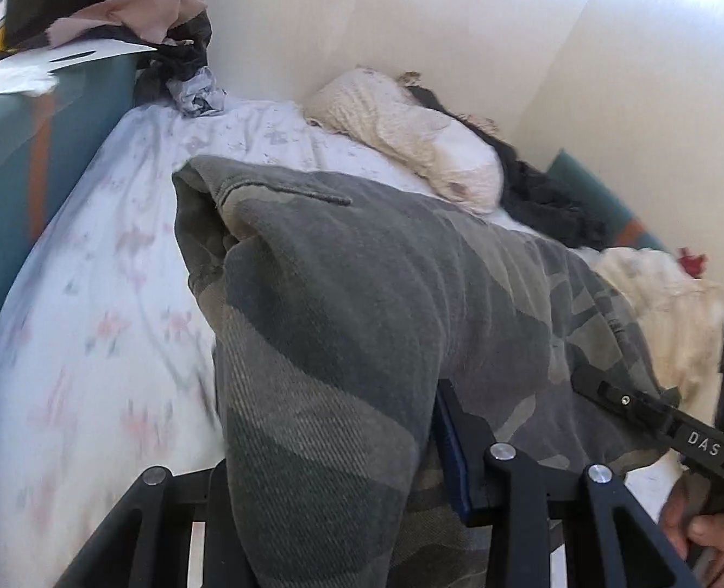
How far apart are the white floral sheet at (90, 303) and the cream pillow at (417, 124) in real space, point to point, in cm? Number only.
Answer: 83.4
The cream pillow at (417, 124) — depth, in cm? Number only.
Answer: 80.7
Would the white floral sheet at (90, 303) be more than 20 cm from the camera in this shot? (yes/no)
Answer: yes
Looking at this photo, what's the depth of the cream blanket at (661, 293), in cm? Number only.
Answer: 46.4
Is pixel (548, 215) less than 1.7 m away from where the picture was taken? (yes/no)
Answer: yes
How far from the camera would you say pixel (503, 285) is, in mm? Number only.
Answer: 139
